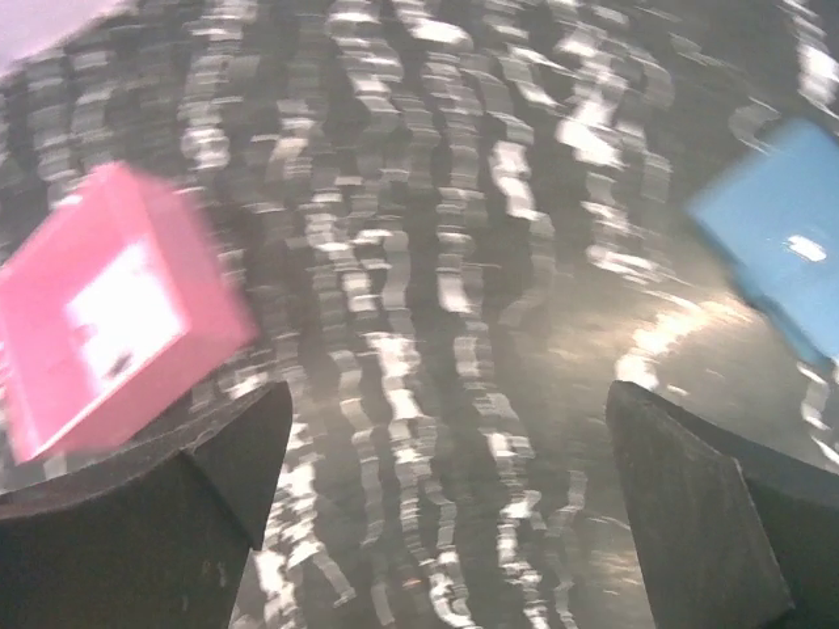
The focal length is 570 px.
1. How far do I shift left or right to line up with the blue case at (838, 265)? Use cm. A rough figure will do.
right 19 cm
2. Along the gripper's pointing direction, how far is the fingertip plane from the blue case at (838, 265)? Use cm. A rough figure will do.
about 11 cm
